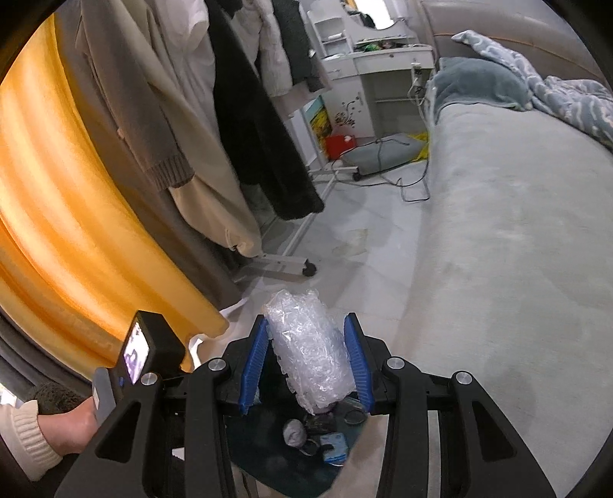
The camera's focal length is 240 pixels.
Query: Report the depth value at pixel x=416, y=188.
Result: 0.966 m
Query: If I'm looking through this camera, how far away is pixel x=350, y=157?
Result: 1.207 m
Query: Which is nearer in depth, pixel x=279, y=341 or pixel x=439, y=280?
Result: pixel x=279, y=341
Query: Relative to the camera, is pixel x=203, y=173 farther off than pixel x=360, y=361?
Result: yes
